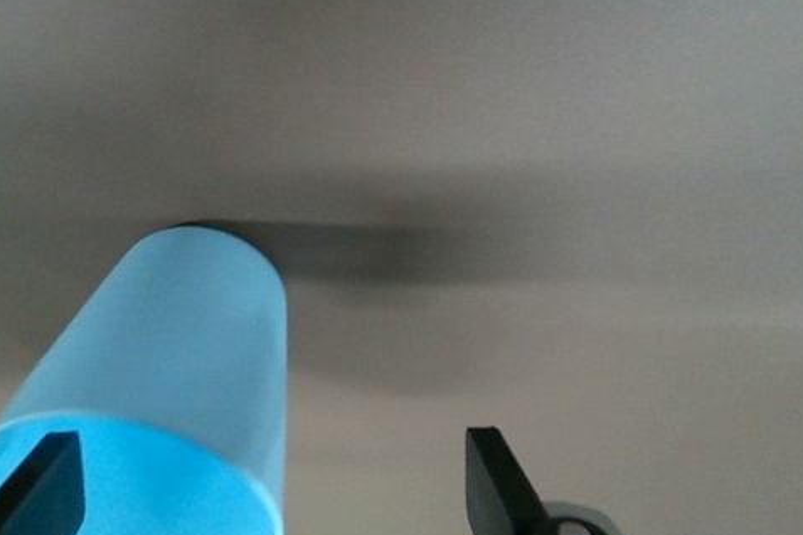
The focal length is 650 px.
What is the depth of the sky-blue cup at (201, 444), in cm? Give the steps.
True span: about 7.0 cm
Opposite edges: (62, 335), (282, 508)
Span in the image = sqrt((282 - 62)^2 + (508 - 335)^2) = 280 px
Depth = focal length * true span / span in the image = 650 * 7.0 / 280 = 16.2 cm
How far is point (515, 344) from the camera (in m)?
0.226
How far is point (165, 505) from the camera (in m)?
0.191
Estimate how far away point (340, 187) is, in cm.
19.6
